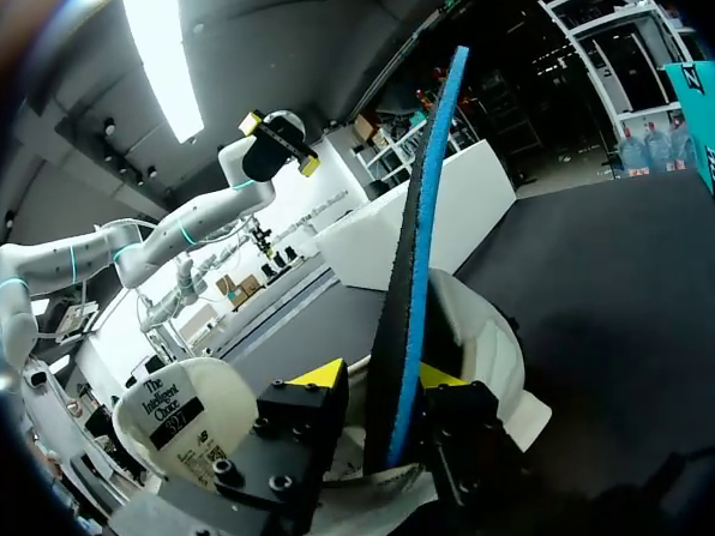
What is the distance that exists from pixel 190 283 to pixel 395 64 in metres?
4.07

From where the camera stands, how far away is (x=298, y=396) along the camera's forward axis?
0.266 ft

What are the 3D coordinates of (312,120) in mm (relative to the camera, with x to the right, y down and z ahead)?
(-1010, -3108, 4633)

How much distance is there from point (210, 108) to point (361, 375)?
13.328 ft

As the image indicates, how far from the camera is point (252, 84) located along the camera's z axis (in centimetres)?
275.9

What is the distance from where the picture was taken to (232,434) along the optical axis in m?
0.10

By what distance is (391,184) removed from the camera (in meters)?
4.85

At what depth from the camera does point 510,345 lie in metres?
0.11

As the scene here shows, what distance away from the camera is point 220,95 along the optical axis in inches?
99.31

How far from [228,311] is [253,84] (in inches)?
147.29

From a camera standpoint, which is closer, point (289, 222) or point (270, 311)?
point (270, 311)

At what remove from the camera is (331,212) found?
15.550 ft

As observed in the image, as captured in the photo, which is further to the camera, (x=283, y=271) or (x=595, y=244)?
(x=283, y=271)

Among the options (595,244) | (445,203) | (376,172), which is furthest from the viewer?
(376,172)

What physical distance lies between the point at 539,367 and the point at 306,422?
0.548ft

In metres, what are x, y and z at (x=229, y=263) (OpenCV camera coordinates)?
(-2.248, -0.084, 4.029)

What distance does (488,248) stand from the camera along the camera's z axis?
34.6 cm

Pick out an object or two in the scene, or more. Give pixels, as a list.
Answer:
- insole (422, 248)
